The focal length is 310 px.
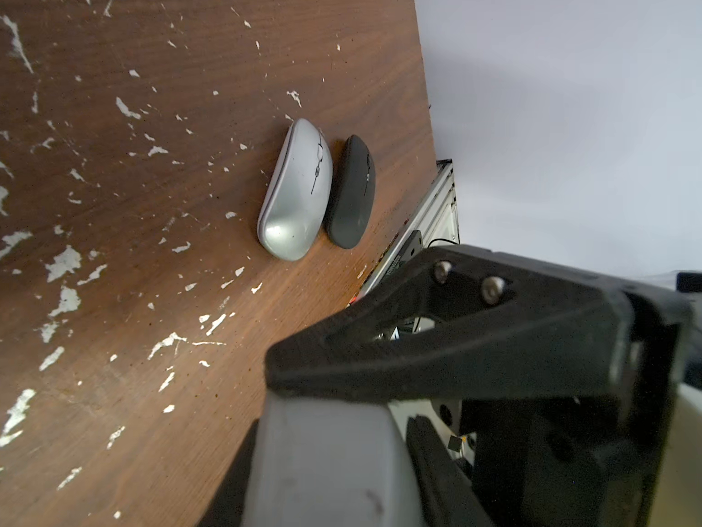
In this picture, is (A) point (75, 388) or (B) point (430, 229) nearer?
(A) point (75, 388)

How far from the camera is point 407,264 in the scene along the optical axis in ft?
0.350

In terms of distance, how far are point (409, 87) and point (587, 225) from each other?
1.432 feet

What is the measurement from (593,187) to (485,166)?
179mm

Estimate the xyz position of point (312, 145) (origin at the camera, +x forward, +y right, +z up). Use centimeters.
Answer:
(24.5, -3.2, 8.8)

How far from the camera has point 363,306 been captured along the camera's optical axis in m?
0.093

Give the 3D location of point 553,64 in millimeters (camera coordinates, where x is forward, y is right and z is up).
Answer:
(470, 296, 274)

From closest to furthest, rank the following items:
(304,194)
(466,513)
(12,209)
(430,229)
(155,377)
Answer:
1. (466,513)
2. (12,209)
3. (155,377)
4. (304,194)
5. (430,229)

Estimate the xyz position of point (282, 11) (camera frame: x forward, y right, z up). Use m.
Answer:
(0.238, -0.054, 0.186)

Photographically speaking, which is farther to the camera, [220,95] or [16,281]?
[220,95]

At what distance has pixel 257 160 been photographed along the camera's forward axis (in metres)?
0.225

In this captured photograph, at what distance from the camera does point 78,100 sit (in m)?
0.135

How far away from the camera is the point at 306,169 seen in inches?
9.46

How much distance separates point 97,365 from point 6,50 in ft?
0.434

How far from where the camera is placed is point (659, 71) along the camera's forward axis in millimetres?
441

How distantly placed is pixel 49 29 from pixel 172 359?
0.160 metres

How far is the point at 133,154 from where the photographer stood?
15.5 cm

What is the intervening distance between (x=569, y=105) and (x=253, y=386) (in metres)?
0.584

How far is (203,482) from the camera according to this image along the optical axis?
0.200 m

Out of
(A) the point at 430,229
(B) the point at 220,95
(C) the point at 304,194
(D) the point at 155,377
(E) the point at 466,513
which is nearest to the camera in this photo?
(E) the point at 466,513

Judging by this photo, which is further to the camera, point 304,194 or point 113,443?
point 304,194

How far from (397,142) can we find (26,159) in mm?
382

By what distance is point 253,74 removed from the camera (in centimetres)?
21.8
